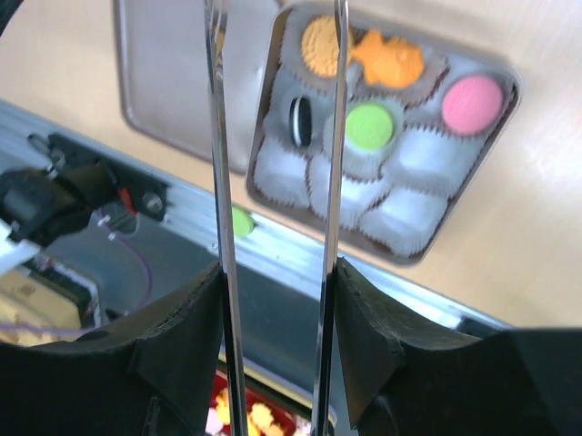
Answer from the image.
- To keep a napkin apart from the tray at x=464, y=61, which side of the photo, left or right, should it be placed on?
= left
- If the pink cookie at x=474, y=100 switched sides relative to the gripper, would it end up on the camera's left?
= yes
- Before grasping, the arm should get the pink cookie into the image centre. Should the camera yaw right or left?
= right
